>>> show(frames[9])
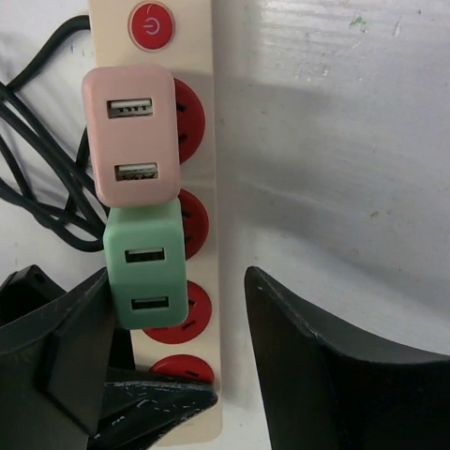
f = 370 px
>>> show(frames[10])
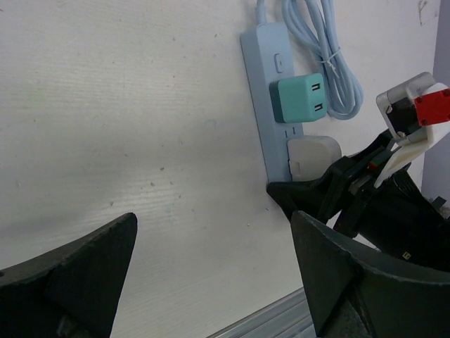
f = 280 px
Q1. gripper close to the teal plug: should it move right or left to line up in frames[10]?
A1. right

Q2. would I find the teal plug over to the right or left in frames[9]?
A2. left

